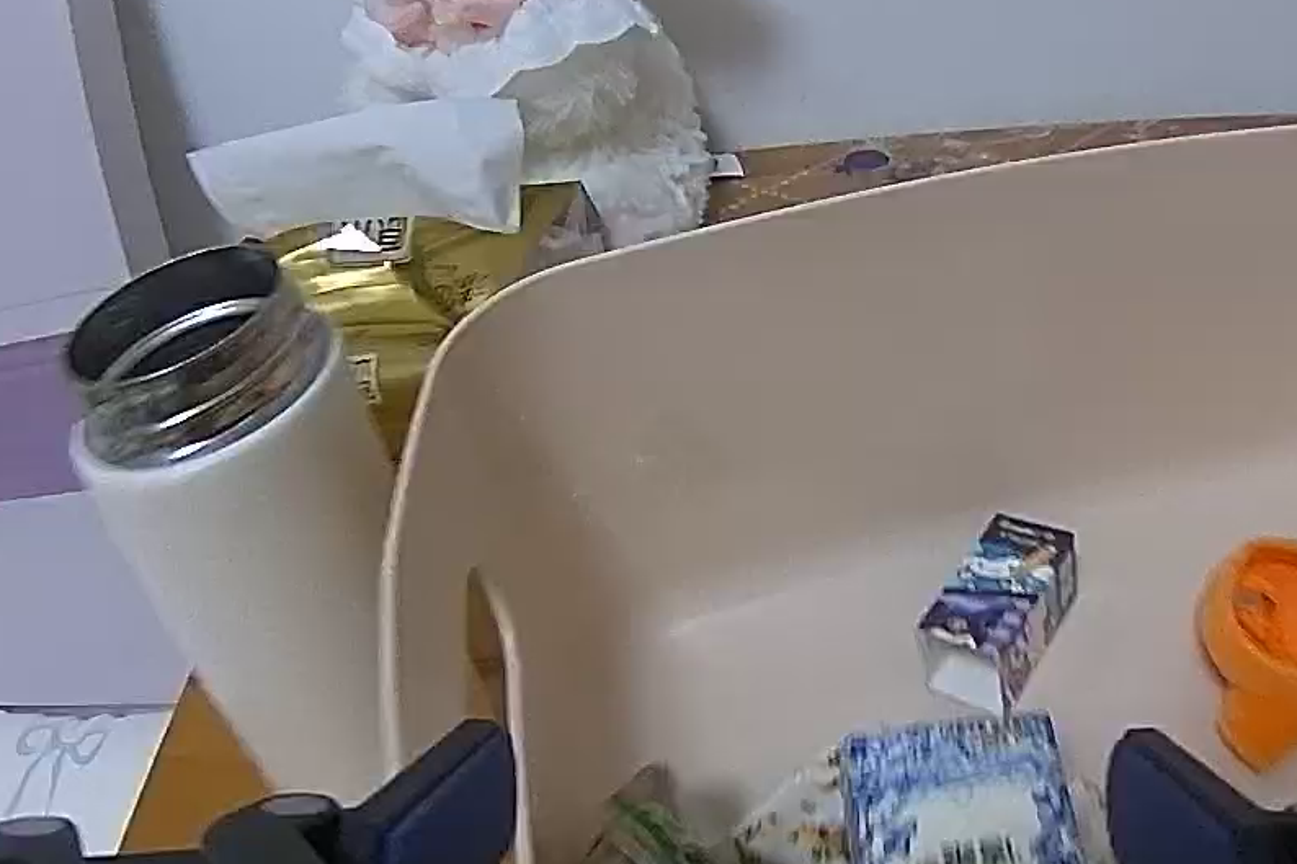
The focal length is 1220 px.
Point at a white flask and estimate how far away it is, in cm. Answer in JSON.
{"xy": [222, 534], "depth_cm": 21.3}
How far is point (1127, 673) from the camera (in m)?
0.31
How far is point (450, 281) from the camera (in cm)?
39.9
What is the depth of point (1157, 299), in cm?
31.9
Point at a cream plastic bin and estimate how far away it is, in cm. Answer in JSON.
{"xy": [1139, 268], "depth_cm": 31.3}
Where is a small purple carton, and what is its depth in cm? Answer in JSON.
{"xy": [995, 603], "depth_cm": 30.2}
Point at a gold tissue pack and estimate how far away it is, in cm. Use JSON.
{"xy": [389, 263], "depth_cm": 40.3}
